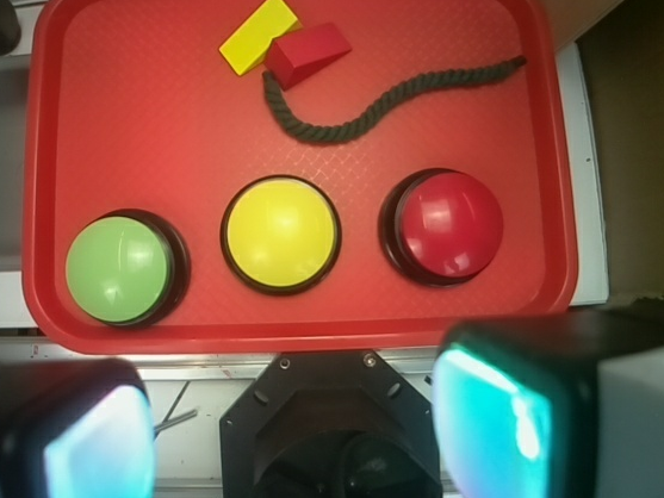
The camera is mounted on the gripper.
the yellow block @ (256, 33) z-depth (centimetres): 28.8
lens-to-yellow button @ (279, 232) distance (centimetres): 25.7
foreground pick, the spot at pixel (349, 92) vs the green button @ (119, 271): green button @ (119, 271)
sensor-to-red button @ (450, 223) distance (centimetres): 27.2
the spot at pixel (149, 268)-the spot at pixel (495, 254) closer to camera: spot at pixel (149, 268)
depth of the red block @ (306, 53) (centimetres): 28.8
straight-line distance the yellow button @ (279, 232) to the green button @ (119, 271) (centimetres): 10.6
